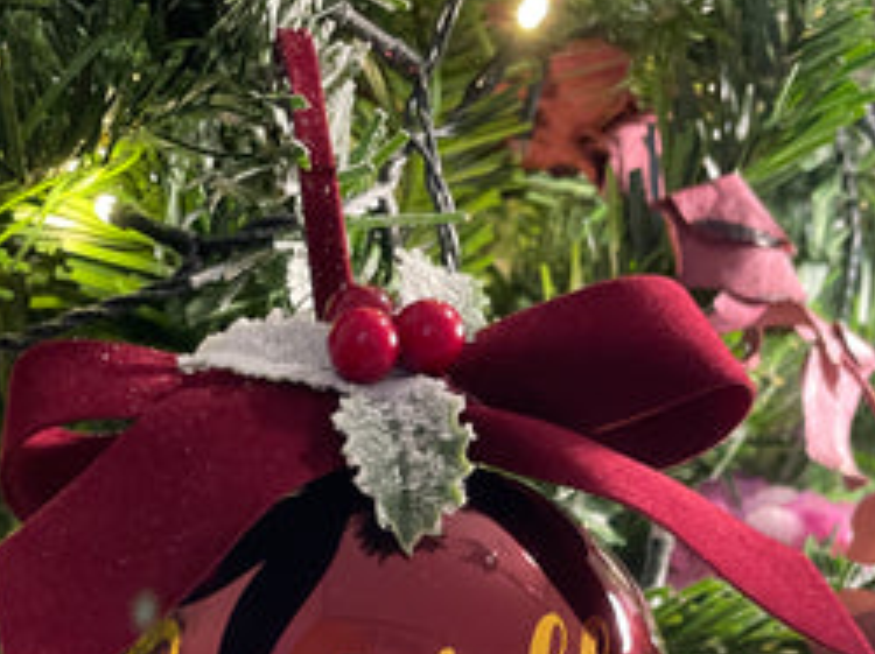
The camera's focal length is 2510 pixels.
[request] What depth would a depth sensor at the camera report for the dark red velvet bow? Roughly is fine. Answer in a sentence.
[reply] Its depth is about 351 mm.
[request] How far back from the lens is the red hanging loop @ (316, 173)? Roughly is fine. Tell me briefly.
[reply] About 364 mm from the camera.
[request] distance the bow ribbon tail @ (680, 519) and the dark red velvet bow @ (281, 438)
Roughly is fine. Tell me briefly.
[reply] Best guess: 59 mm.
